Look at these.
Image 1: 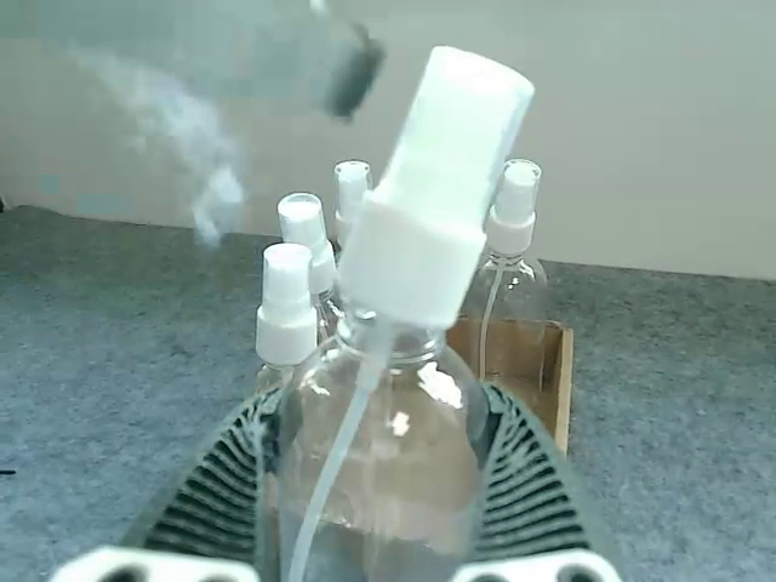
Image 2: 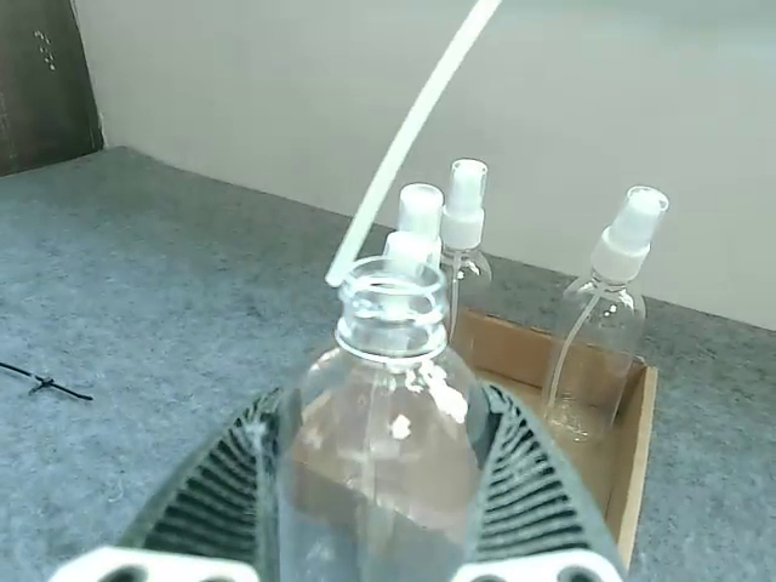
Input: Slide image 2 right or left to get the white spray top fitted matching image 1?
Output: left
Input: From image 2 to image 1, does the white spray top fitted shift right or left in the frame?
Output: left
